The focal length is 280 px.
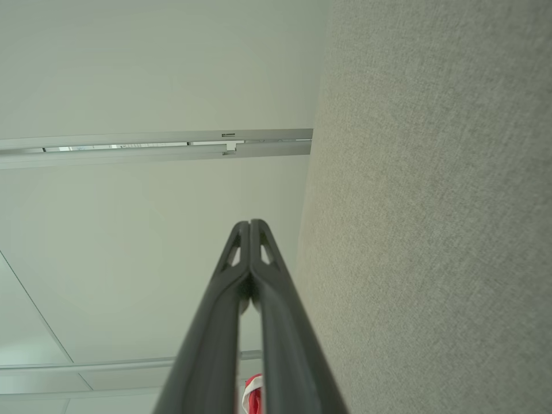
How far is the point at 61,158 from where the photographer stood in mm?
642

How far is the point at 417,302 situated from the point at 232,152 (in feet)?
2.019

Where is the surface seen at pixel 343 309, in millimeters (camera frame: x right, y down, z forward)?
(74, 113, 325)

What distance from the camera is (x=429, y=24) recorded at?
0.602ft

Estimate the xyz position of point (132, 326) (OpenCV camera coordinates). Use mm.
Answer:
(-553, 466, 1037)

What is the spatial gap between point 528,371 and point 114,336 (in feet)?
4.114

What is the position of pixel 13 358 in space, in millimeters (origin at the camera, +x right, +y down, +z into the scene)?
(-1031, 603, 972)

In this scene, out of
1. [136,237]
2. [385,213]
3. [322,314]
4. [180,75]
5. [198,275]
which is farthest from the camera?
[198,275]

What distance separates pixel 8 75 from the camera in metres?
0.557

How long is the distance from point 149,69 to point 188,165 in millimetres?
250

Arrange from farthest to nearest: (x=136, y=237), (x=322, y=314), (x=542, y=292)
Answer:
(x=136, y=237), (x=322, y=314), (x=542, y=292)

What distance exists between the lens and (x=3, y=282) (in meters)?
0.790

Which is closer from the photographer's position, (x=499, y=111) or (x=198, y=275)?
(x=499, y=111)

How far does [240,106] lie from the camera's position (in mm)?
708

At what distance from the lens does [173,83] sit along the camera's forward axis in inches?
25.45

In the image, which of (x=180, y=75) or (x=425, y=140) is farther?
(x=180, y=75)

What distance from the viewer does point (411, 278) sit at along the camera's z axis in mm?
210

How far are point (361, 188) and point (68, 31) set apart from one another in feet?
2.265

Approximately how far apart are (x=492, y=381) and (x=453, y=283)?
5.1 cm

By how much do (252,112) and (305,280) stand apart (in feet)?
1.473

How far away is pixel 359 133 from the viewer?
277 millimetres

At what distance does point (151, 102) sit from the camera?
658 mm

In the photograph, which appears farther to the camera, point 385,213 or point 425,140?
point 385,213
